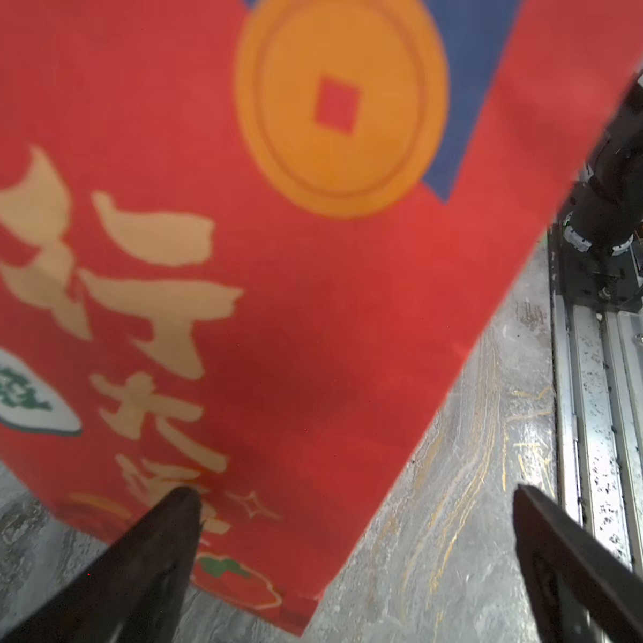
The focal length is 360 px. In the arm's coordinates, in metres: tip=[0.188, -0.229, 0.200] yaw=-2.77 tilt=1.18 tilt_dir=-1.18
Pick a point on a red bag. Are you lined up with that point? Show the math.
Red bag: pixel (201, 219)
Spot straight below the gripper: (357, 507)
Gap right in the image ≈ -0.022 m
Gap up in the image ≈ 0.024 m
Image right, in the arm's axes = (cos(yaw), sin(yaw)) = (cos(-2.77), sin(-2.77)) = (-0.932, -0.363)
Image up, in the arm's axes = (-sin(yaw), cos(yaw)) = (0.363, -0.932)
Move = gap right × image right + gap up × image up = -0.022 × (-0.932, -0.363) + 0.024 × (0.363, -0.932) = (0.029, -0.014) m
New position = tip + move = (0.188, -0.229) + (0.029, -0.014) = (0.217, -0.243) m
Length of the move = √(0.029² + (-0.014)²) = 0.032 m
Lined up (within 0.02 m)? 0.032 ≥ 0.02, so no
